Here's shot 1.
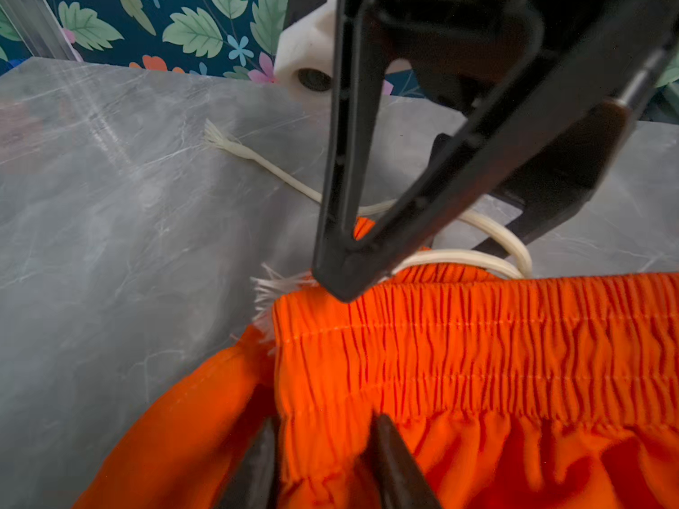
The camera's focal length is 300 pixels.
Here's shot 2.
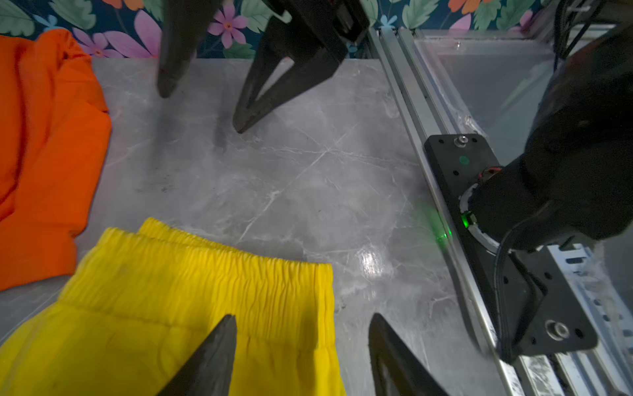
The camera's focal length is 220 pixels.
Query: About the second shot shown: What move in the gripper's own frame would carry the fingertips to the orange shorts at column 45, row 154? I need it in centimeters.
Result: 22.6 cm left, 3.5 cm up and 13.2 cm forward.
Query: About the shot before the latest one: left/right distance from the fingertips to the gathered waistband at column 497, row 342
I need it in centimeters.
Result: 6.4 cm right.
